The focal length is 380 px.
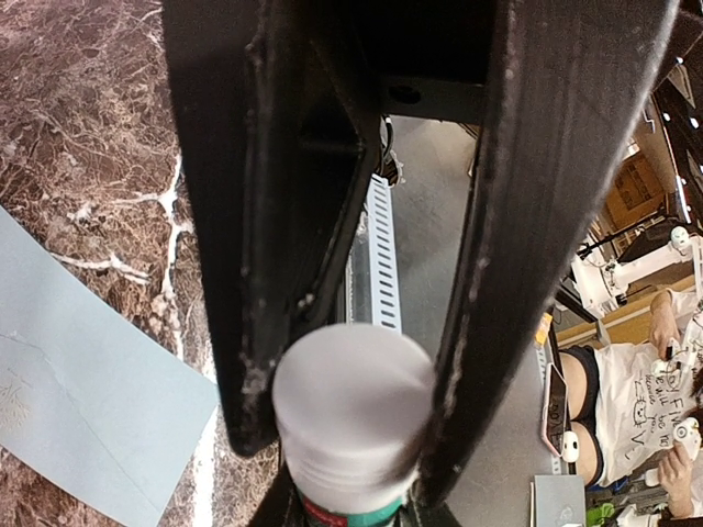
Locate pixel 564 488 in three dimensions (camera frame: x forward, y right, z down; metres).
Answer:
(0.444, 0.344, 0.345)

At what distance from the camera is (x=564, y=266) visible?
0.106 feet

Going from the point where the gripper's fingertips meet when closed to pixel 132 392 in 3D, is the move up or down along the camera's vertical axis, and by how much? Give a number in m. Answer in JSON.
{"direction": "down", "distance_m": 0.021}

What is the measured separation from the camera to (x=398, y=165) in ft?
1.624

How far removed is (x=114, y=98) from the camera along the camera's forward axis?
0.850 feet

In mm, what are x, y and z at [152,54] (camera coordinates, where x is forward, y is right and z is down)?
(303, -190, -211)

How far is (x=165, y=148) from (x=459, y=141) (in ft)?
1.980

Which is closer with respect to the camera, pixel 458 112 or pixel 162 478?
pixel 458 112

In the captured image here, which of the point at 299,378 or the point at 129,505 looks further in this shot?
the point at 129,505

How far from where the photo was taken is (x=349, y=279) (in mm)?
345

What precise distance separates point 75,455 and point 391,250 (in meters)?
0.343

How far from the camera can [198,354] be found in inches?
9.07

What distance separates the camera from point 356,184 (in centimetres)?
7.8

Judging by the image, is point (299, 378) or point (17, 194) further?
point (17, 194)

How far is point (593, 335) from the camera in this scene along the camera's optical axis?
4.249 ft

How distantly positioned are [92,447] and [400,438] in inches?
7.98

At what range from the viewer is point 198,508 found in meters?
0.184

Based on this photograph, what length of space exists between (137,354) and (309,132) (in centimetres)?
19.0

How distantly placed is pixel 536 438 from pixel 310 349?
0.546 m

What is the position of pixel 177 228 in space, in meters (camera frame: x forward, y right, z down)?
(0.257, -0.120, -0.027)

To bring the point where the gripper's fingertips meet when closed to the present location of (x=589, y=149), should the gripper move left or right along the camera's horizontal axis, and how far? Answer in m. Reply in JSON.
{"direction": "right", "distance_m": 0.021}

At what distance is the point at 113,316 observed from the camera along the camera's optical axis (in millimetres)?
201

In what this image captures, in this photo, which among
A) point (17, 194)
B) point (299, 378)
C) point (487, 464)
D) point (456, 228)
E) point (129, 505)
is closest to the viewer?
point (299, 378)

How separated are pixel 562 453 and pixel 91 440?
2.026 ft

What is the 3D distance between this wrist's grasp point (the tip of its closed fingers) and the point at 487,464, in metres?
0.360

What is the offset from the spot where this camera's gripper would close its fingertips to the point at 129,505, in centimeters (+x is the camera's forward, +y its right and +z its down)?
(6.7, -12.3, 8.2)

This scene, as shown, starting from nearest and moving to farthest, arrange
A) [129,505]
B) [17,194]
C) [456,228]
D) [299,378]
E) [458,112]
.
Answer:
[299,378] < [458,112] < [129,505] < [17,194] < [456,228]
